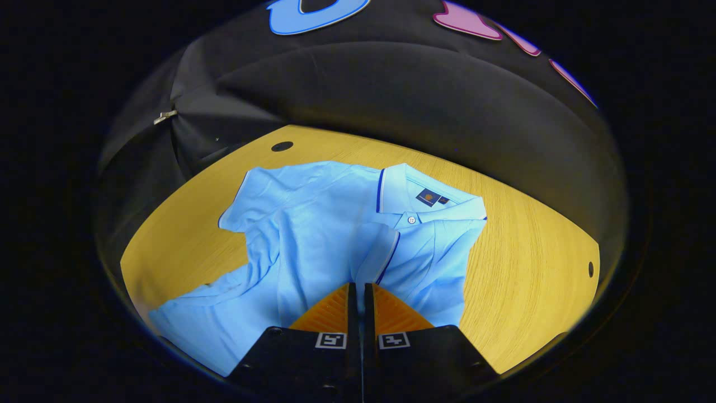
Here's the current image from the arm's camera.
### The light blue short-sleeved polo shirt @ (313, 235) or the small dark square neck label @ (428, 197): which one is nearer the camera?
The light blue short-sleeved polo shirt, I think.

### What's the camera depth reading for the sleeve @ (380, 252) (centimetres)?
The camera is 17.3 centimeters from the sleeve @ (380, 252).

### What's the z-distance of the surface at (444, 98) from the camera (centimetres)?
Close to 20.1 centimeters.

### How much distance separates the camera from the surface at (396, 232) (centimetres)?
The depth is 18.8 centimeters.

